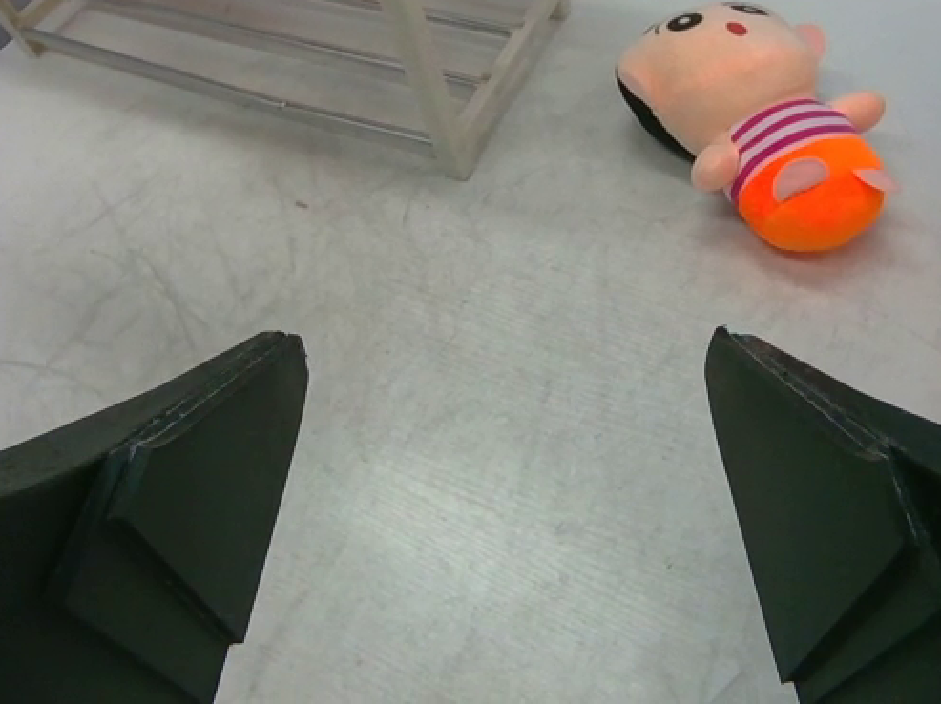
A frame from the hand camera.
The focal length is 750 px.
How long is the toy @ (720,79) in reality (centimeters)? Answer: Around 16.2cm.
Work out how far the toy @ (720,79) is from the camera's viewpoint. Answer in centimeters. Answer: Around 41.9cm.
